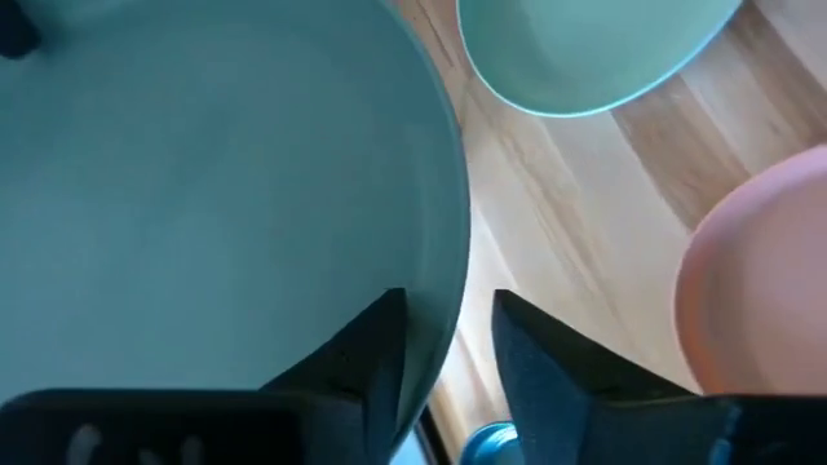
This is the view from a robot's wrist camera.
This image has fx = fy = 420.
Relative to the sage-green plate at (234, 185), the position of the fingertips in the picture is lower.
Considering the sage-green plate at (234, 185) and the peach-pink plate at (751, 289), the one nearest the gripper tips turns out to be the sage-green plate.
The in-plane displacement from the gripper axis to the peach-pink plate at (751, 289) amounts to 7.2 inches to the right and 2.2 inches down.
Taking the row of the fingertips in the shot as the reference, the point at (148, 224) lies above it.
